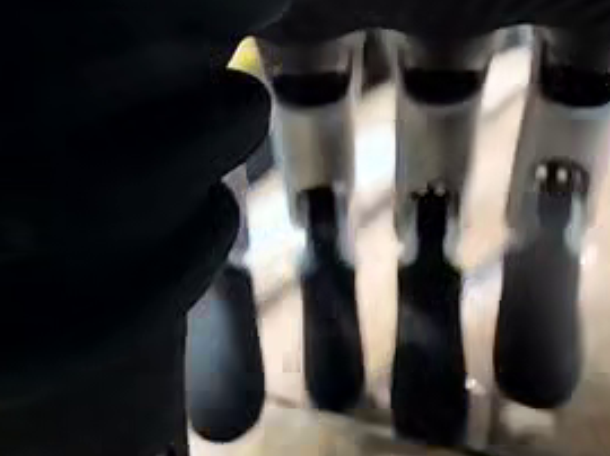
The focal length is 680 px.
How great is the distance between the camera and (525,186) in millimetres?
117

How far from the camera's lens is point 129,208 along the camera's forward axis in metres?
0.058

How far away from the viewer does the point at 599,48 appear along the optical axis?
9.3 cm

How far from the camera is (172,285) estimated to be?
0.207 ft

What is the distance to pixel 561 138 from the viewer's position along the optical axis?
0.361 feet

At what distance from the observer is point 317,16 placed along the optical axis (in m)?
0.097

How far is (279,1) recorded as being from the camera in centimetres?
6.3

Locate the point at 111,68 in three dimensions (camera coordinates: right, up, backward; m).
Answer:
(-0.015, 0.012, -0.054)

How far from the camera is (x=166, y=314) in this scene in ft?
0.207

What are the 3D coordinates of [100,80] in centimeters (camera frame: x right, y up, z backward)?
(-1.6, 1.1, -5.4)

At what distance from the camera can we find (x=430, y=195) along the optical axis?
0.133 m
